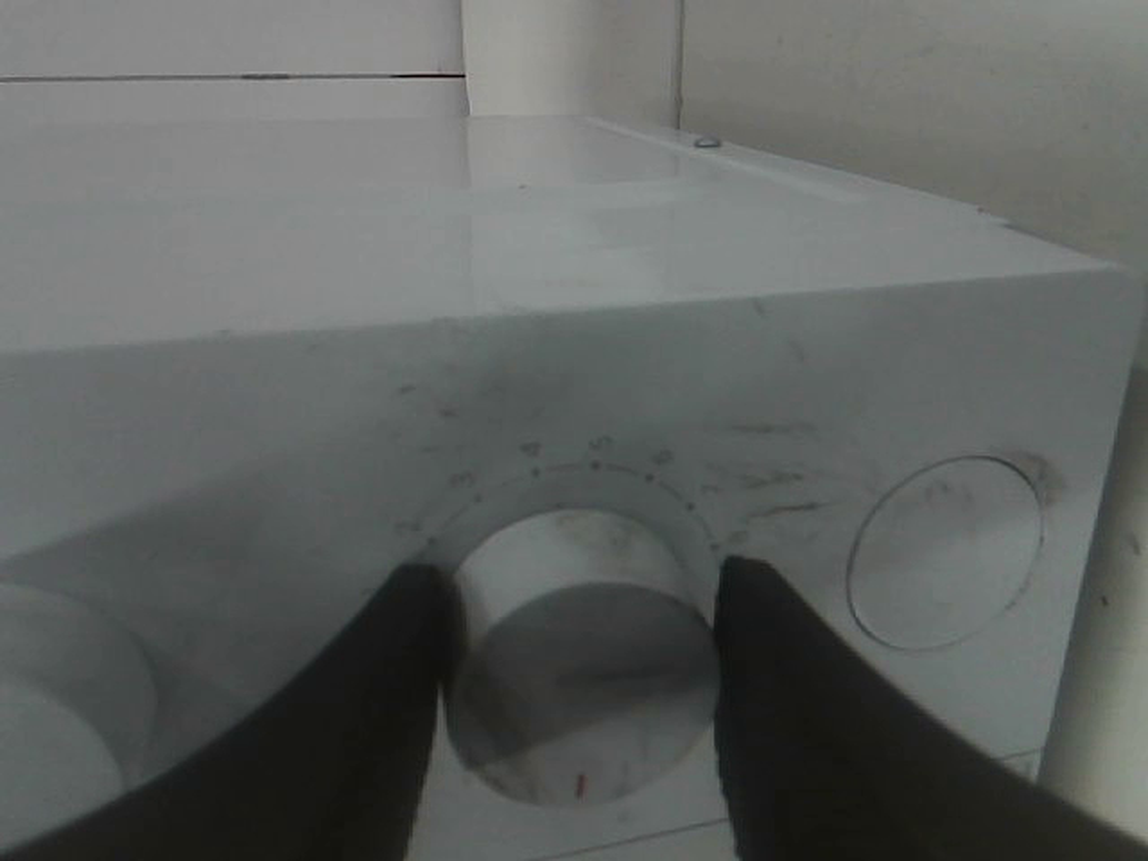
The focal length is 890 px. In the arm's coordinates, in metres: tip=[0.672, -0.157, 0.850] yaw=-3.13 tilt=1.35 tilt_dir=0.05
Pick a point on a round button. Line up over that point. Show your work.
Round button: pixel (946, 551)
Where the gripper would land: (574, 627)
Error right in the image: about -0.009 m, after correcting for the viewing angle (in raw pixels, the point is right of the landing spot)
Error up in the image: about -0.003 m
Image right, in the arm's axes = (cos(yaw), sin(yaw)) = (cos(-3.13), sin(-3.13)) = (-1.000, -0.012)
Image up, in the arm's axes = (-sin(yaw), cos(yaw)) = (0.012, -1.000)
Move = error right * image right + error up * image up = -0.009 * (-1.000, -0.012) + (-0.003) * (0.012, -1.000) = (0.009, 0.003) m
New position = tip + move = (0.672, -0.157) + (0.009, 0.003) = (0.681, -0.154) m
Length of the move = sqrt(0.009^2 + 0.003^2) = 0.009 m
Already lined up (within 0.02 m)? 0.009 < 0.02, so yes
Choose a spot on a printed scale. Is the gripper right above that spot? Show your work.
Printed scale: pixel (592, 451)
Where the gripper would land: (574, 627)
Error right in the image: about -0.011 m, after correcting for the viewing angle (in raw pixels, the point is right of the landing spot)
Error up in the image: about 0.021 m
Image right, in the arm's axes = (cos(yaw), sin(yaw)) = (cos(-3.13), sin(-3.13)) = (-1.000, -0.012)
Image up, in the arm's axes = (-sin(yaw), cos(yaw)) = (0.012, -1.000)
Move = error right * image right + error up * image up = -0.011 * (-1.000, -0.012) + 0.021 * (0.012, -1.000) = (0.011, -0.021) m
New position = tip + move = (0.672, -0.157) + (0.011, -0.021) = (0.683, -0.178) m
Length of the move = sqrt(0.011^2 + (-0.021)^2) = 0.024 m
Lined up (within 0.02 m)? 0.024 >= 0.02, so no
